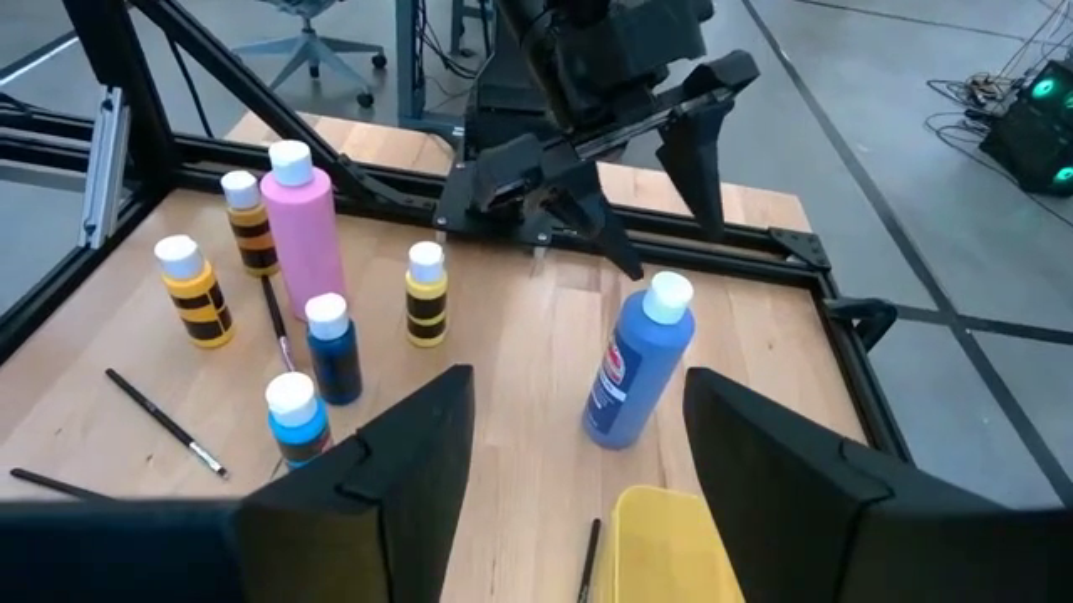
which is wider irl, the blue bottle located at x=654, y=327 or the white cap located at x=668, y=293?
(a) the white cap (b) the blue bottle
(b) the blue bottle

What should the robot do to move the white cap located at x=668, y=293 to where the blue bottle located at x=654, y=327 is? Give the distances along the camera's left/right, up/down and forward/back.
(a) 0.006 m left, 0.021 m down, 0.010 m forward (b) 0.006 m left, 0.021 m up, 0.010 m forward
(a) 0.006 m left, 0.021 m down, 0.010 m forward

